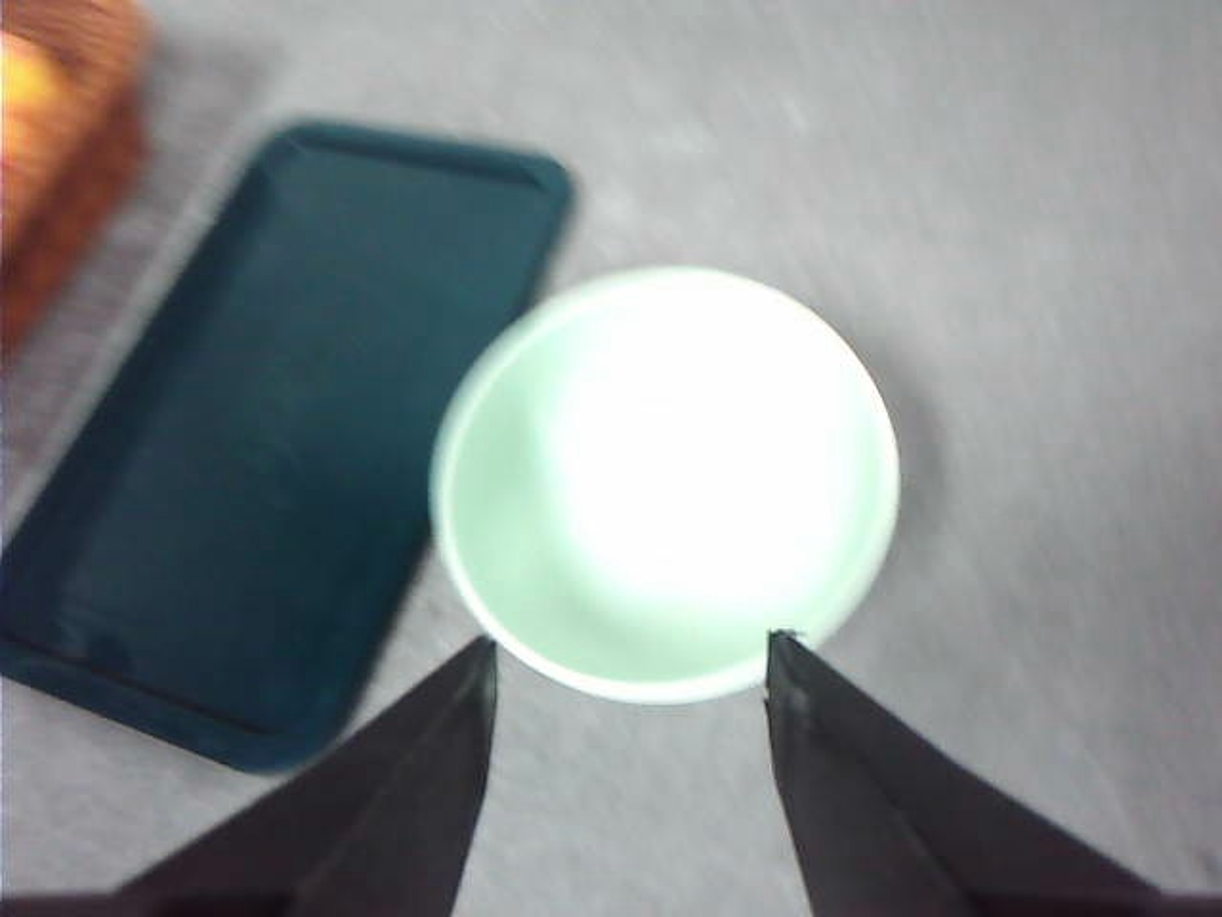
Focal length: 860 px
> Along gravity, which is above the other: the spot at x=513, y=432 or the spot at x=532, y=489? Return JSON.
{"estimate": "spot at x=513, y=432"}
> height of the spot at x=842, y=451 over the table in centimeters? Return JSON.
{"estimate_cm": 1.9}
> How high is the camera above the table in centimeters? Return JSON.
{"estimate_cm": 28.8}
